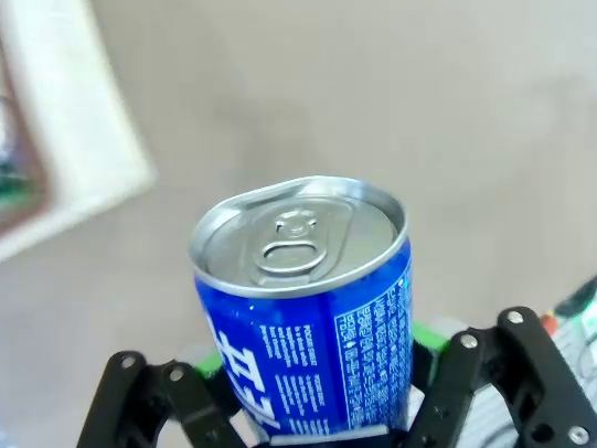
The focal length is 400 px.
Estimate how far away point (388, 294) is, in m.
0.086
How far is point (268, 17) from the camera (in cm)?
36.3
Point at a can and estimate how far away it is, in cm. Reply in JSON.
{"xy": [302, 260], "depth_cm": 8.6}
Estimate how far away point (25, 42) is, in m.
0.325
